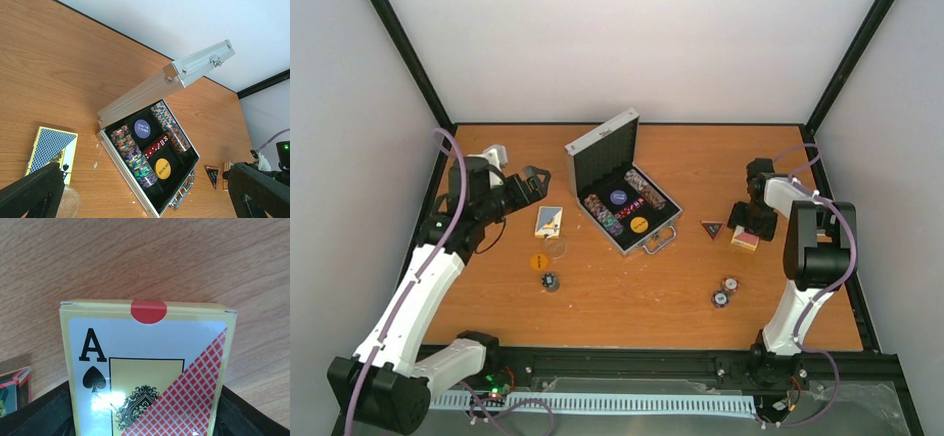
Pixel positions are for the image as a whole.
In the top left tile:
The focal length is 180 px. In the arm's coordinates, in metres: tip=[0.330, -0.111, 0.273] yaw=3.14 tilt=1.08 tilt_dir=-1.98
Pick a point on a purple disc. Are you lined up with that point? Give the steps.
Purple disc: at (141, 128)
Spot straight below the gripper: (49, 196)
Error right in the picture ≈ 0.169 m
Error up in the picture ≈ 0.153 m
Picture right, in the arm's axes = (cos(yaw), sin(yaw)) = (cos(3.14), sin(3.14)) = (-1.000, 0.002)
Picture up, in the arm's axes = (-sin(yaw), cos(yaw)) = (-0.002, -1.000)
Move = error right · picture right + error up · picture up = 0.169 · (-1.000, 0.002) + 0.153 · (-0.002, -1.000) = (-0.169, -0.153) m
Target = tip + move = (0.330, -0.111) + (-0.169, -0.153) = (0.161, -0.264) m
Length of the move = √((-0.169)² + (-0.153)²) = 0.228 m
Lined up (within 0.02 m)? 0.228 ≥ 0.02, so no
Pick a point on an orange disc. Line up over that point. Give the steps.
Orange disc: at (162, 168)
Spot straight below the gripper: (49, 196)
Error right in the picture ≈ 0.229 m
Error up in the picture ≈ 0.067 m
Picture right, in the arm's axes = (cos(yaw), sin(yaw)) = (cos(3.14), sin(3.14)) = (-1.000, 0.002)
Picture up, in the arm's axes = (-sin(yaw), cos(yaw)) = (-0.002, -1.000)
Move = error right · picture right + error up · picture up = 0.229 · (-1.000, 0.002) + 0.067 · (-0.002, -1.000) = (-0.229, -0.067) m
Target = tip + move = (0.330, -0.111) + (-0.229, -0.067) = (0.101, -0.178) m
Length of the move = √((-0.229)² + (-0.067)²) = 0.239 m
Lined up before the move (within 0.02 m)? 0.239 ≥ 0.02, so no
